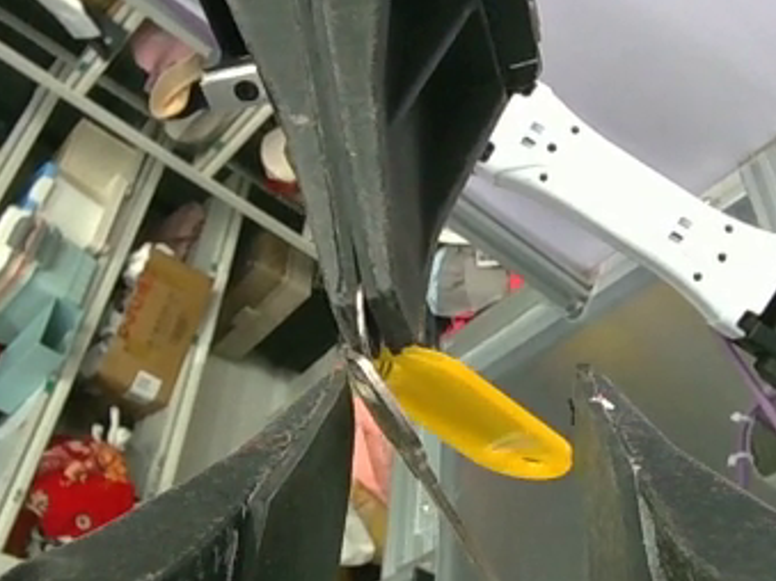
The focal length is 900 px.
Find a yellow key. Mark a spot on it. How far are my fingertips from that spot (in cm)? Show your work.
Where the fingertips would meet: pixel (461, 393), depth ~ 14.9 cm
Yellow key: pixel (442, 394), depth ~ 14.9 cm
Forward = object depth - fingertip depth = 14.9 - 14.9 = 0.0 cm
Right of the fingertips ~ -0.3 cm
Down from the fingertips ~ 0.0 cm
Straight-line distance = sqrt(forward**2 + right**2 + down**2) = sqrt(0.0**2 + (-0.3)**2 + 0.0**2) = 0.3 cm
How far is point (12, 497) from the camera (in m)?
1.838
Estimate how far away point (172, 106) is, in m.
2.346
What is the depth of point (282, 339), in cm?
299.7
